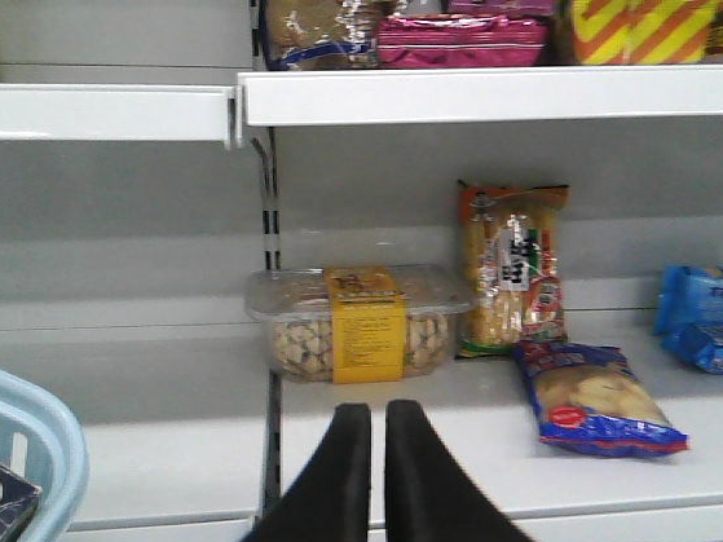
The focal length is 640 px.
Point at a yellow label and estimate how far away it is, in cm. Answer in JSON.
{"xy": [365, 296], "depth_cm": 65.8}
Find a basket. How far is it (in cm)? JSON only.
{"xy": [3, 406], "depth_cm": 32.3}
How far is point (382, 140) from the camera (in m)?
0.739
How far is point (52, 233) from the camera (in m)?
0.737
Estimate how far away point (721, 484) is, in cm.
51.3
